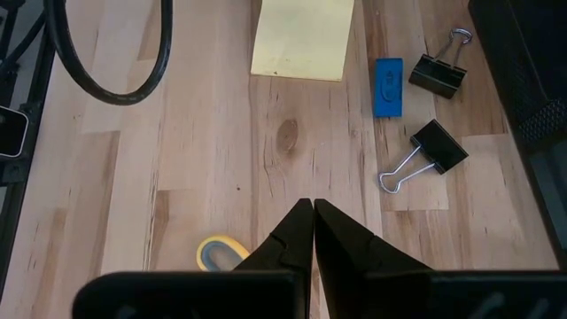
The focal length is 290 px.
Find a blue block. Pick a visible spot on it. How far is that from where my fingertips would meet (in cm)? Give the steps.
Where the fingertips would meet: pixel (315, 209), depth: about 10.9 cm
Blue block: pixel (388, 86), depth: about 21.0 cm
Ahead = object depth - fingertip depth = 21.0 - 10.9 = 10.1 cm
Right of the fingertips: about 6.3 cm
Down from the fingertips: about -7.3 cm
Distance = sqrt(ahead^2 + right^2 + down^2) = sqrt(10.1^2 + 6.3^2 + (-7.3)^2) = 14.0 cm
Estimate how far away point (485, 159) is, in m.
0.190
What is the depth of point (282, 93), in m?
0.233
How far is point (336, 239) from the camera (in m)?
0.072
